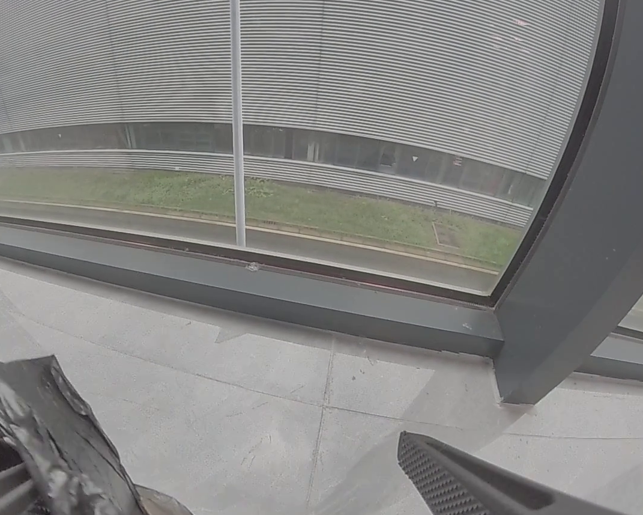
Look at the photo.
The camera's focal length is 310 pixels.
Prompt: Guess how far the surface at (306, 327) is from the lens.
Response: About 18.1 in from the camera.

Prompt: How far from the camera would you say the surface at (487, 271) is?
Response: Its depth is about 19.0 in.

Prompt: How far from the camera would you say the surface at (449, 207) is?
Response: It's roughly 17.2 in from the lens.

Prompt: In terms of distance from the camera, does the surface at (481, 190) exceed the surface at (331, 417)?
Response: Yes

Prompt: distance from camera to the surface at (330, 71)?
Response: 14.0 in from the camera.

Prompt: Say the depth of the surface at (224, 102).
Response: Roughly 14.9 in.

